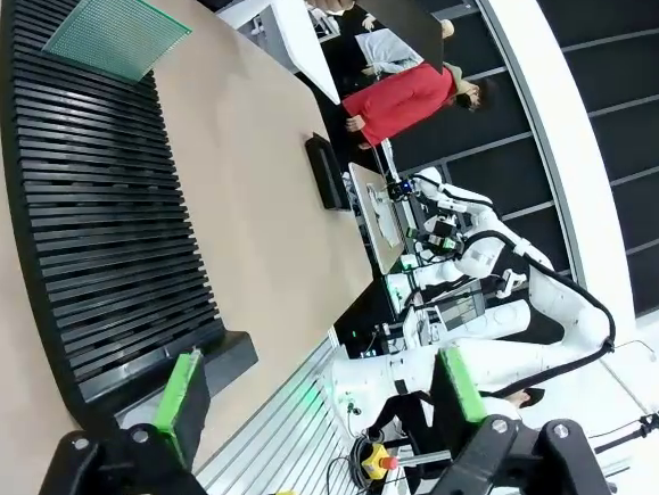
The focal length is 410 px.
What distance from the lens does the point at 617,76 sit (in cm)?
383.5

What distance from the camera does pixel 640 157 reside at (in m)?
3.959

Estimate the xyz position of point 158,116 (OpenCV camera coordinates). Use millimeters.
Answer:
(-162, -124, 356)

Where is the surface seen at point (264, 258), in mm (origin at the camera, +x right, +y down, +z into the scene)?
(-87, 15, 548)

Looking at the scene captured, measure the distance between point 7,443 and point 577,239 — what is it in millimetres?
5135

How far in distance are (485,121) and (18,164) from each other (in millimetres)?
5054

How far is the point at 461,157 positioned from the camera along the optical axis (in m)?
4.730

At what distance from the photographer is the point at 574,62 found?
13.006ft

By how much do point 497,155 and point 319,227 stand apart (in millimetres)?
4431

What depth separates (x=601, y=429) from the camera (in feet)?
9.615

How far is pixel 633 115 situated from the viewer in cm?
388.3

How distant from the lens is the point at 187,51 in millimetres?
484

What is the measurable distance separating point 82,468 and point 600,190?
5191 millimetres

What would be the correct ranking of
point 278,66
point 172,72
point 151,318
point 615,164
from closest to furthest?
point 151,318 < point 172,72 < point 278,66 < point 615,164

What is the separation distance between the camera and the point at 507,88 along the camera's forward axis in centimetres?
438.7

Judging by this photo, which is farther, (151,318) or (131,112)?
(131,112)

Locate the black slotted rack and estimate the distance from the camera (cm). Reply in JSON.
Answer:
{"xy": [97, 217], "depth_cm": 25.2}

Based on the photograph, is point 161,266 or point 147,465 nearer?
point 147,465
